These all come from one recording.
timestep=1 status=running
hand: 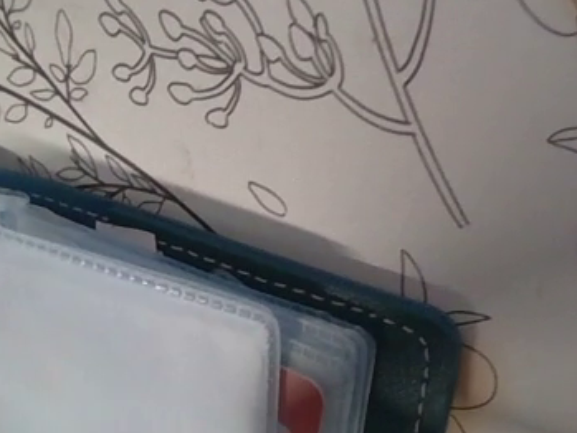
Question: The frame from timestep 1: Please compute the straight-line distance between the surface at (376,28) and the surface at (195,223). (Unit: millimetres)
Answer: Around 42 mm.

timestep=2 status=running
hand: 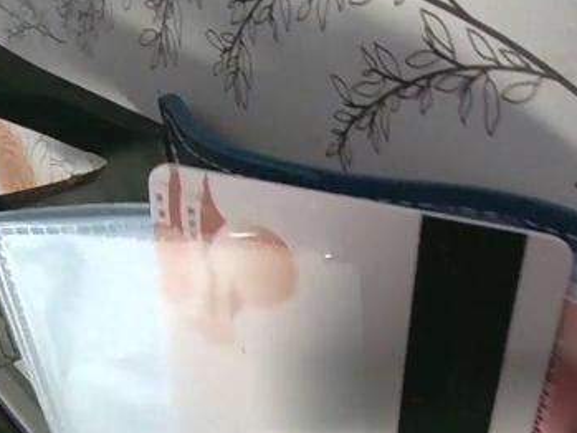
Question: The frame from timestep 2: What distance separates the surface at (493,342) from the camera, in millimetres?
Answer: Around 89 mm.

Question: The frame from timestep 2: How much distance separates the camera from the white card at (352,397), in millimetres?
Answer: Around 102 mm.

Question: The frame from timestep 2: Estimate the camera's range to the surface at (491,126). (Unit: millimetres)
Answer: Around 90 mm.

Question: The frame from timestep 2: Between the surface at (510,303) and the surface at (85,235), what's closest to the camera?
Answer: The surface at (510,303).

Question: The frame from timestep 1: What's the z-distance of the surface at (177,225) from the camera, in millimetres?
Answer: Around 112 mm.

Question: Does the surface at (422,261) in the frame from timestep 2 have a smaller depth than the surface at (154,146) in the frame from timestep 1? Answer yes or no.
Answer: Yes.

